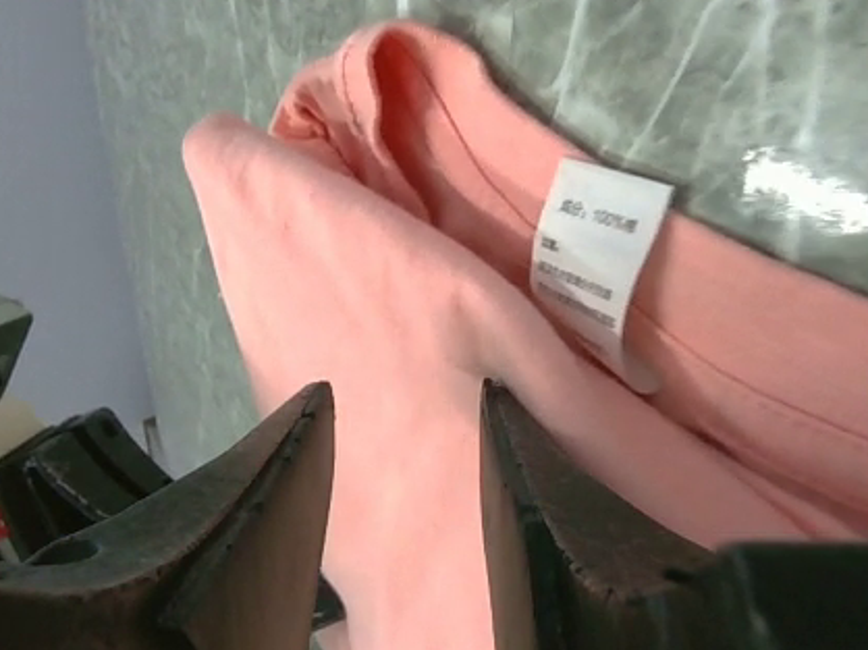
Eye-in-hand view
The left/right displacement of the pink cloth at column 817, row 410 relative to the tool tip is 57 millimetres right.
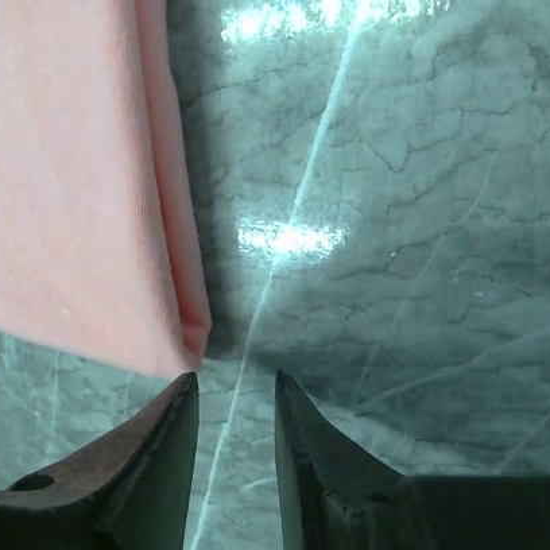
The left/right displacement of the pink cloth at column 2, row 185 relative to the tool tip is 71 millimetres left.
